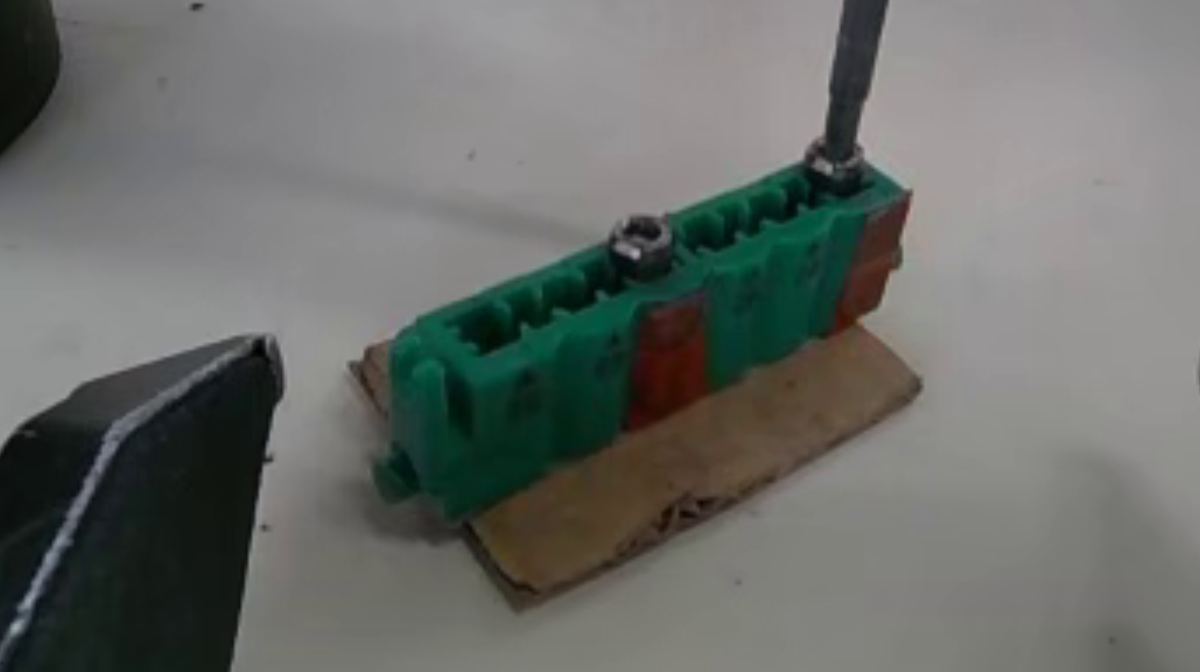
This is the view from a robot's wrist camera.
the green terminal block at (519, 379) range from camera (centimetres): 10.1
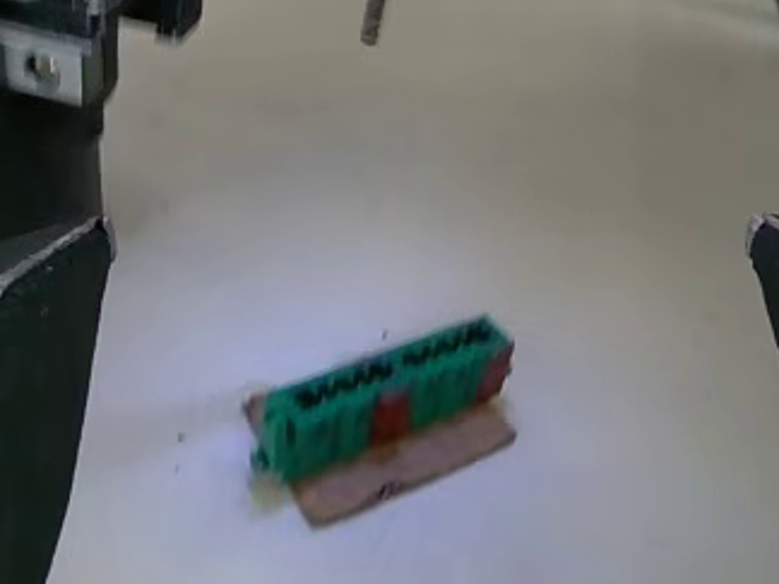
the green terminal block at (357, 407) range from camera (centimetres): 15.7
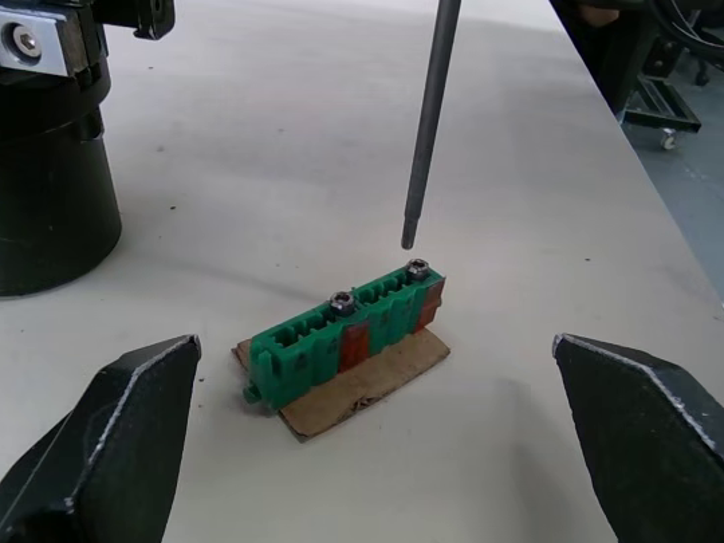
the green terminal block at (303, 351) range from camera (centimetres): 10.0
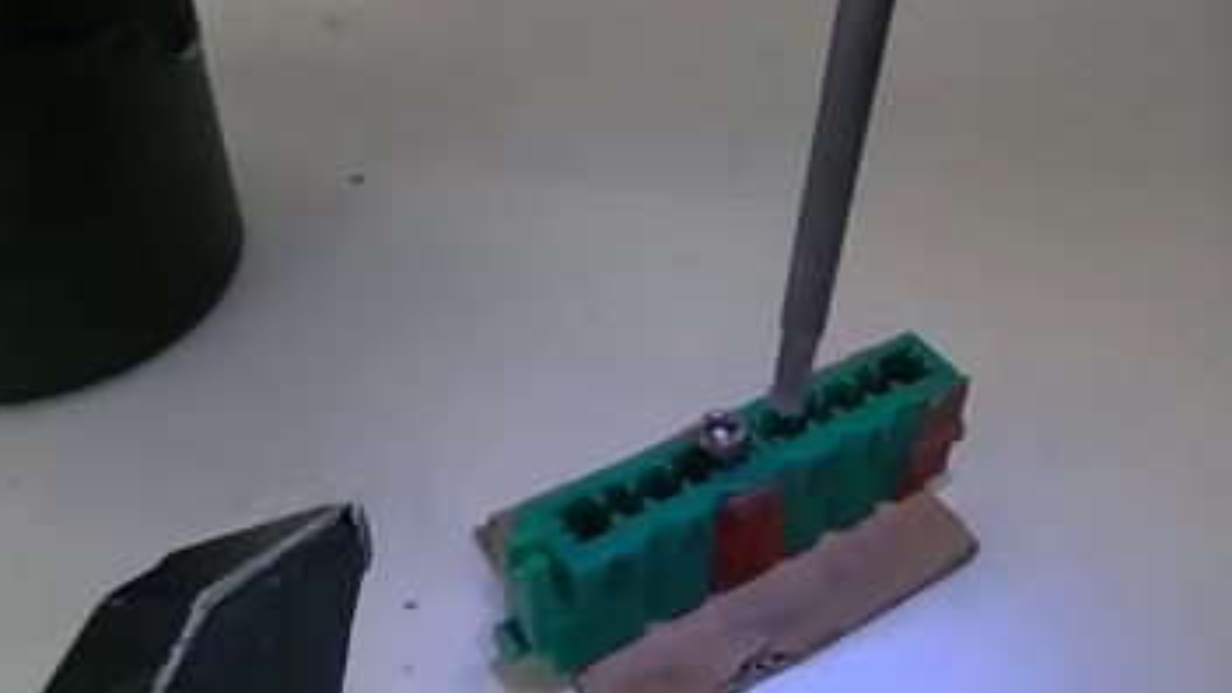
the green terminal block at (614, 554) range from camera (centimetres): 11.8
